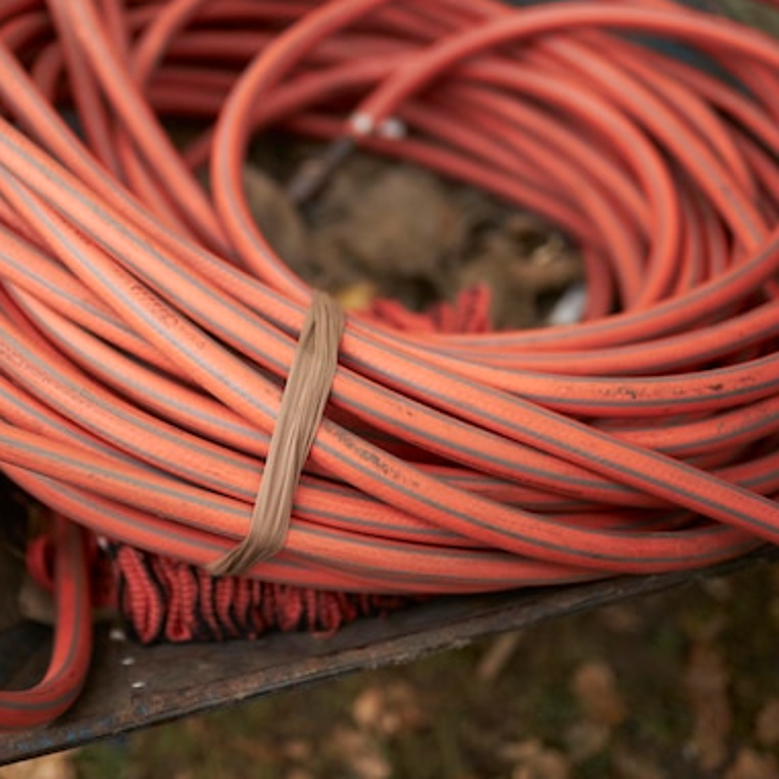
Depth estimate for pixel column 688, row 651, please. Give it in mm. No need to be exact. Just the number.
Answer:
775
Work out how far the rope tie at column 291, row 436 is from pixel column 610, row 401. Give it in mm. No need to be exact. Just the number.
Answer:
148
Please report the distance between the lens and the rope tie. Give it in mm. No need to be exact. Just the number.
Answer:
534
